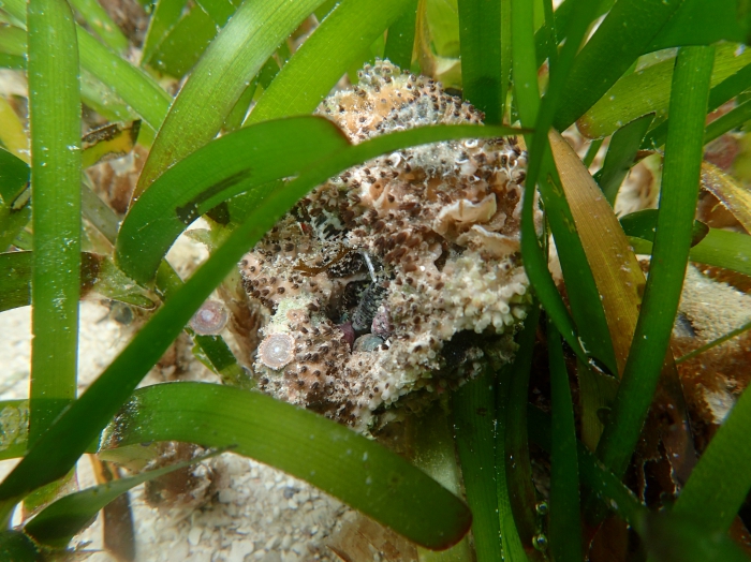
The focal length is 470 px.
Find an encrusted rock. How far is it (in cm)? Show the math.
Position in the image: (395, 261)
Edge pixels: (330, 415), (459, 100)
Apparent size = √((459 - 330)² + (415 - 100)²) = 340 px
True size ≈ 8.5 cm
Distance = focal length × true size / apparent size = 470 × 8.5 / 340 = 11.8 cm
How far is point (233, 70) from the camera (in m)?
0.127
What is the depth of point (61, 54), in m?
0.125
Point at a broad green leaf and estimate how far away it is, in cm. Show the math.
Position in the image: (662, 256)
Edge pixels: (620, 472), (704, 47)
Apparent size = √((704 - 620)² + (472 - 47)²) = 433 px
True size ≈ 10.4 cm
Distance = focal length × true size / apparent size = 470 × 10.4 / 433 = 11.3 cm
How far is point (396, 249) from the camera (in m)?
0.114
